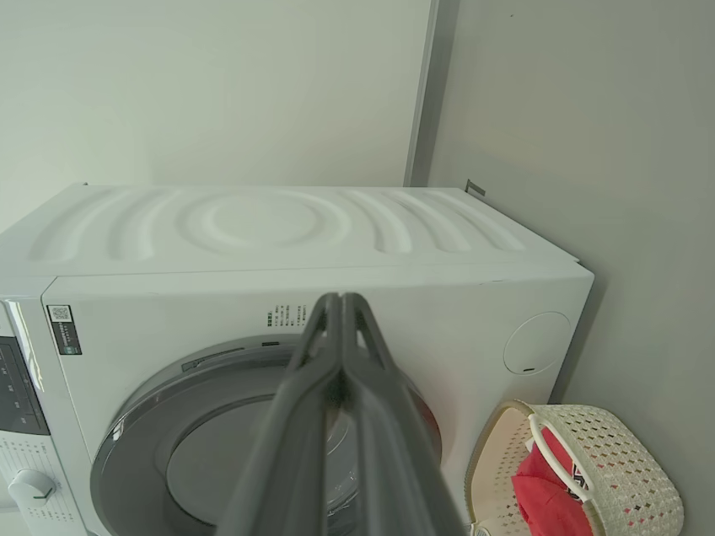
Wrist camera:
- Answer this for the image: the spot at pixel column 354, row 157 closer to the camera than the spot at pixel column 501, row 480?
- no
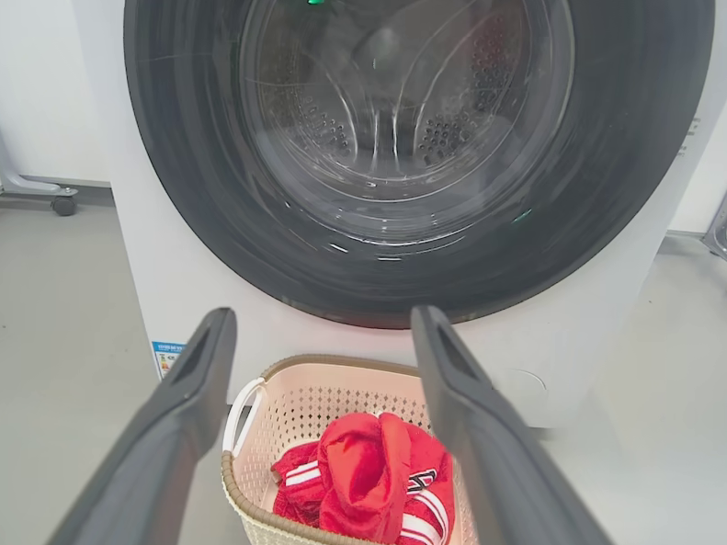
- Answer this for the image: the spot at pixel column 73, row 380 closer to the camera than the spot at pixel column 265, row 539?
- no
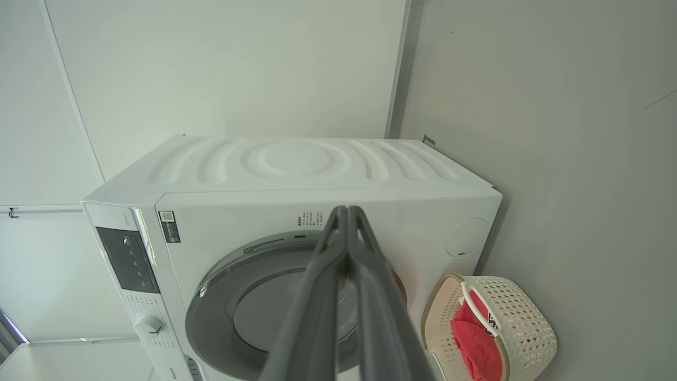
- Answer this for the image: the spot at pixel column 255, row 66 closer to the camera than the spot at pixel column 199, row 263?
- no
